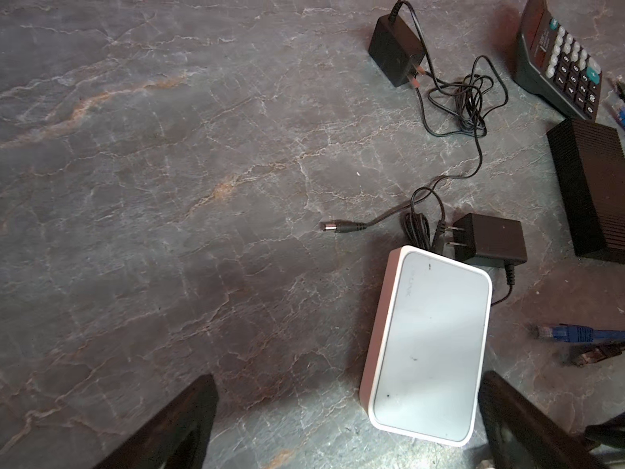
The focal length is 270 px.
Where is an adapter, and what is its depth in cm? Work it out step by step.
Pixel: (396, 48)
Edge pixels: (376, 24), (415, 73)
Apparent span = √((415 − 376)² + (73 − 24)²) = 63 px
Physical span ≈ 5.7 cm
Depth = focal length × physical span / apparent span = 270 × 5.7 / 63 = 24.4 cm
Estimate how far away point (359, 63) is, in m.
0.28
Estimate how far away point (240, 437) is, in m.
0.16
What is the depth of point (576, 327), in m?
0.22
